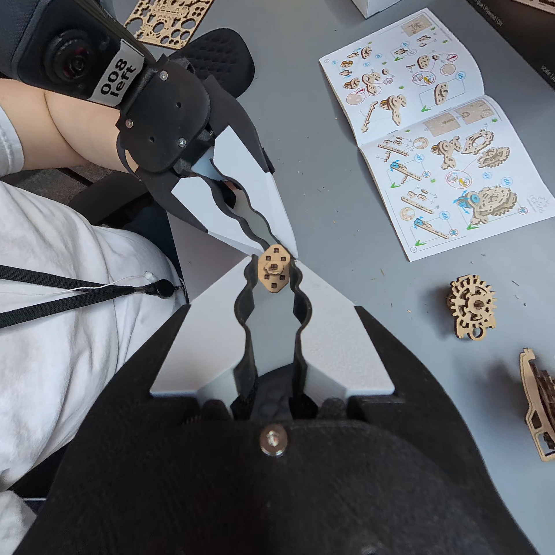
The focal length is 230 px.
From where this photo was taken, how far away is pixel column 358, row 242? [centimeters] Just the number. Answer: 26.2
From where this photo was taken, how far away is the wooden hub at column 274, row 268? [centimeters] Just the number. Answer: 15.2
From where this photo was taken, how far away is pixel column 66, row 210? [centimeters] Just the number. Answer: 32.8
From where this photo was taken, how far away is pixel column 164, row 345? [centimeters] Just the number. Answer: 7.7
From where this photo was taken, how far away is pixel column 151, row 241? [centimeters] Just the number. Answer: 48.8
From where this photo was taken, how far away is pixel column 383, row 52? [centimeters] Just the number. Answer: 29.4
